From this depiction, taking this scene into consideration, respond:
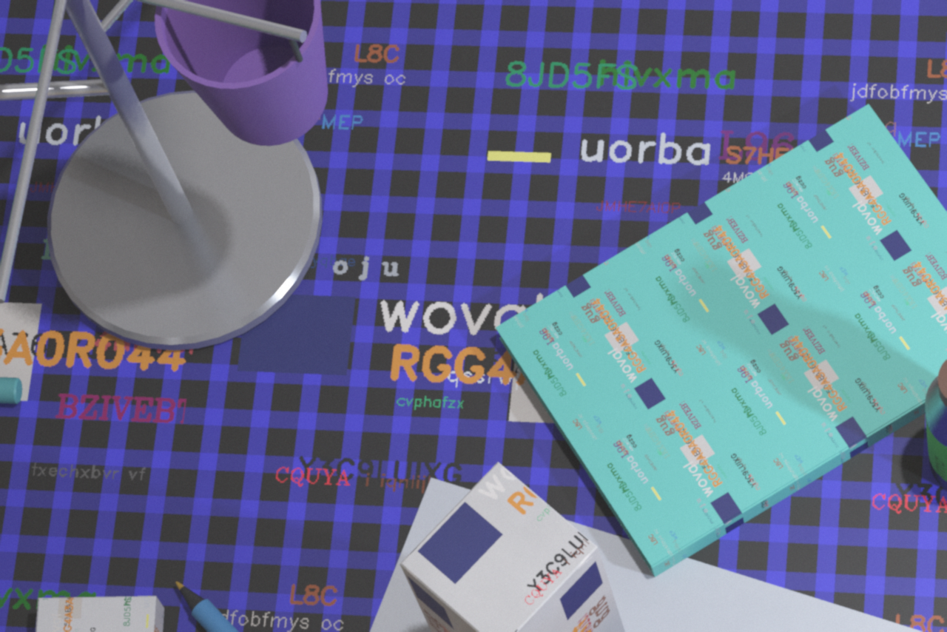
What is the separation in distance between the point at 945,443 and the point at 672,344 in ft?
0.578

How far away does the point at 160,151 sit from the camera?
2.078 metres

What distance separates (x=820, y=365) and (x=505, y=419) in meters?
0.173

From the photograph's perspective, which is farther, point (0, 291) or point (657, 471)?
point (657, 471)

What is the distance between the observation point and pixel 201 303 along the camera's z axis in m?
2.133

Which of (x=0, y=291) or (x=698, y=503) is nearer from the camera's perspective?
(x=0, y=291)

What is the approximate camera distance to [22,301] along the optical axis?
216.4 cm

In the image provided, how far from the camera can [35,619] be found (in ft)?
6.857

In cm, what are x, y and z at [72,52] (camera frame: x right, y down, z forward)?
(-22.9, -15.0, 222.1)

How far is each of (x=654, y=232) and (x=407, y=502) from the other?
19.9 cm

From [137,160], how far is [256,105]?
307 mm

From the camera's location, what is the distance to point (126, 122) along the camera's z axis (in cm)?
203.4

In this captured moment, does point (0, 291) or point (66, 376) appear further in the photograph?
point (66, 376)

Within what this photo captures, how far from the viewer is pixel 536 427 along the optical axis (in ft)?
6.869

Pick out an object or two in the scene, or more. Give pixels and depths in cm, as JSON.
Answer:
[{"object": "cup", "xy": [249, 58], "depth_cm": 195.5}]

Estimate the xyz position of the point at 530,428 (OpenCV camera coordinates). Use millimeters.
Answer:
(31, 60, 2094)

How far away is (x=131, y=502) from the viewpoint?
210.9cm

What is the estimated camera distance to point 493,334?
2118 mm
